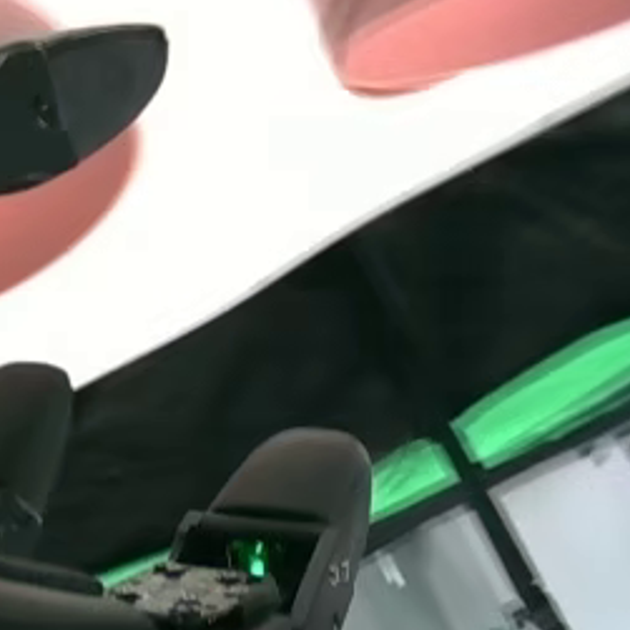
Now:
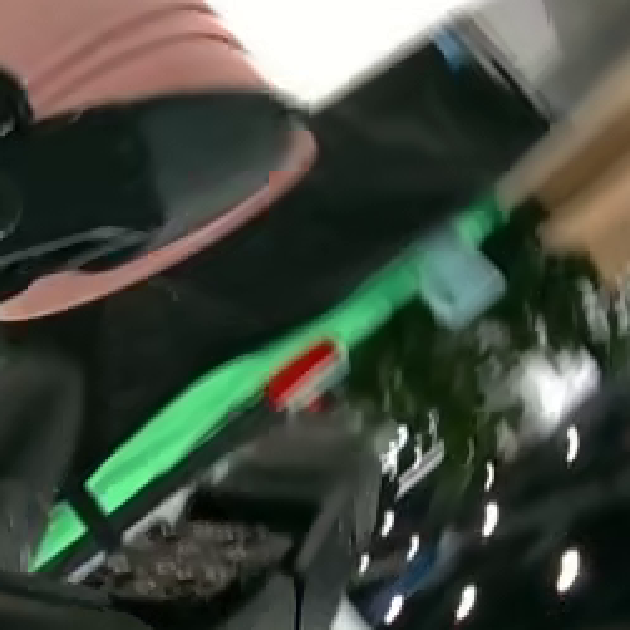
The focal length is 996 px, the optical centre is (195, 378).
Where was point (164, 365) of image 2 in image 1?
[559, 313]
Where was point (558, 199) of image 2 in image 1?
out of view
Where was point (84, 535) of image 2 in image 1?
[443, 487]
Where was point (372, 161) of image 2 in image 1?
out of view
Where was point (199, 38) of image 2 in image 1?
out of view
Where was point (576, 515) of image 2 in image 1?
out of view
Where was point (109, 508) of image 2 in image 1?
[475, 464]
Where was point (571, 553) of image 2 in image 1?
out of view
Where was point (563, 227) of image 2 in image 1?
out of view
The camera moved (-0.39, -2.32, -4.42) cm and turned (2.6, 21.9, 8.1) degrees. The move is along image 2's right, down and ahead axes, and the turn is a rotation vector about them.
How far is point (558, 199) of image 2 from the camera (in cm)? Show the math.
Same point in image 1: out of view, so can't triangulate
Depth by eye ≈ 217.9 cm
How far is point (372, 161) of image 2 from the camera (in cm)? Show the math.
Same point in image 1: out of view, so can't triangulate
Depth by eye ≈ 107.1 cm
